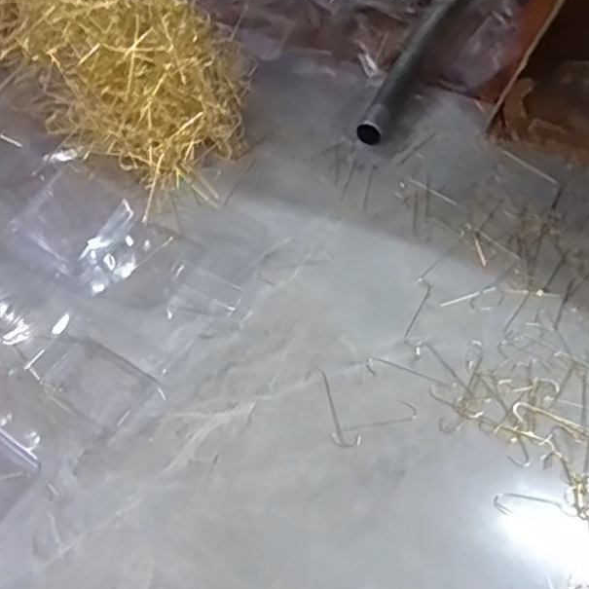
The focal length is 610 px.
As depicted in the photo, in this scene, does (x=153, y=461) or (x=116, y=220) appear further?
(x=116, y=220)

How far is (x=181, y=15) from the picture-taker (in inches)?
20.26

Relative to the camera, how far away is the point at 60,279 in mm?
450

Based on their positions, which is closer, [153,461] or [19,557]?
[19,557]

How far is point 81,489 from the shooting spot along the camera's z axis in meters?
0.364

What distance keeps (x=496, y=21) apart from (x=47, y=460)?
562mm

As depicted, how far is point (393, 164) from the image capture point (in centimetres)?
57.5

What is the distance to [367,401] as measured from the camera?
1.390ft

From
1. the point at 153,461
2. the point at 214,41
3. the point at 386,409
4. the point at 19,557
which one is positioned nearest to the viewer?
the point at 19,557

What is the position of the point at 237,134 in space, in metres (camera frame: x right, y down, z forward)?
(-0.050, -0.133, 0.534)

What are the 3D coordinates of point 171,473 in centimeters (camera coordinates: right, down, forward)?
(-7.9, 11.5, 37.7)

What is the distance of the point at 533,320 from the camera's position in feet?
1.585

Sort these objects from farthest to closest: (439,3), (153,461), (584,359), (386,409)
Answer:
(439,3)
(584,359)
(386,409)
(153,461)

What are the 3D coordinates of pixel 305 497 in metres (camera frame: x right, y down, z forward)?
(0.007, 0.130, 0.379)

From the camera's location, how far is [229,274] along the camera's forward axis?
1.568ft

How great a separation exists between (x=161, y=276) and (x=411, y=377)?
0.205m

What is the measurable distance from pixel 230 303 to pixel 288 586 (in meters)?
0.208

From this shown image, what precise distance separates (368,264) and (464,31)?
0.975ft

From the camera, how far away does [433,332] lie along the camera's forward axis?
1.531 ft

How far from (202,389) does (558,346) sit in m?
0.269

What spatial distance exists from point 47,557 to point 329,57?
524 mm

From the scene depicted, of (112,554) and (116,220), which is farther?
(116,220)

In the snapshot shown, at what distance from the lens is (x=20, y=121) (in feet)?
1.507
